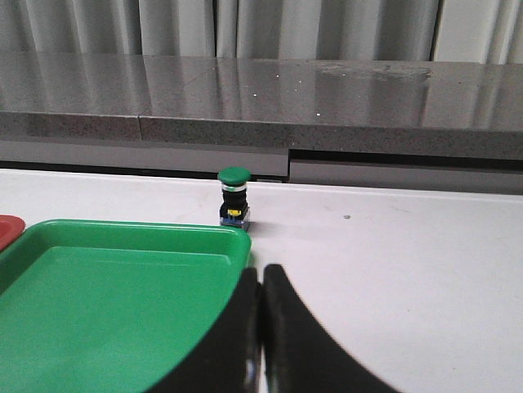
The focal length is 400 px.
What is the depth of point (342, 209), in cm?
53.7
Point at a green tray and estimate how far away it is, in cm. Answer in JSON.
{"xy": [108, 303], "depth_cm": 37.5}
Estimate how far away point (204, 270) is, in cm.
41.9
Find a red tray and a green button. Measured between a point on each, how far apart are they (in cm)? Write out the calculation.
Red tray: at (11, 225), depth ≈ 43.7 cm
Green button: at (233, 175), depth ≈ 45.6 cm
Difference across the image ≈ 24.4 cm
Depth difference = 45.6 − 43.7 = 1.9 cm
Distance = √(difference across the image² + depth difference²) = √(24.4² + 1.9²) = 24.5 cm
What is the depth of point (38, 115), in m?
0.621
